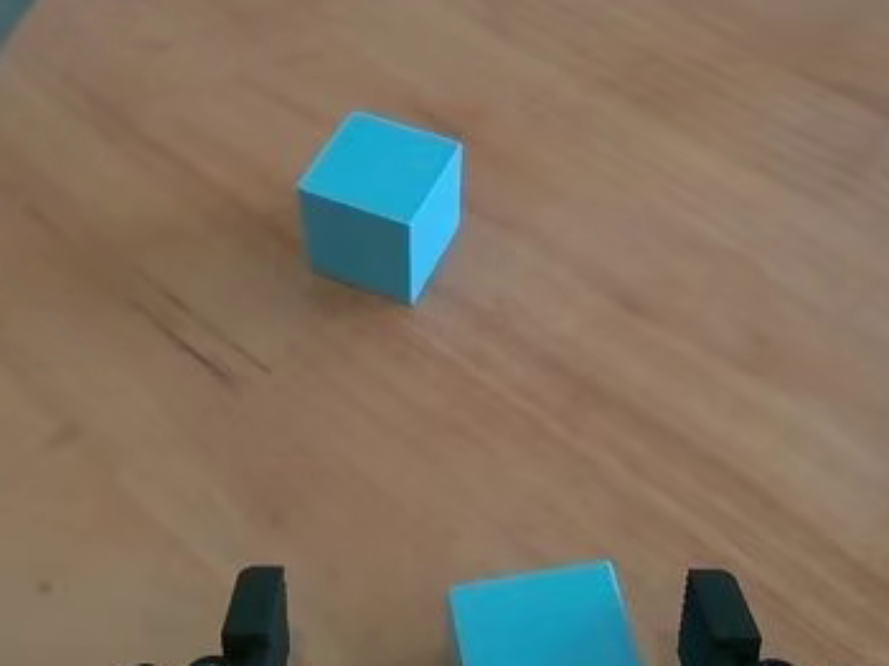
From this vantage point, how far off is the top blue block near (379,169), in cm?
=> approximately 24 centimeters
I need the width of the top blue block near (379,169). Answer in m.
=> approximately 0.03 meters
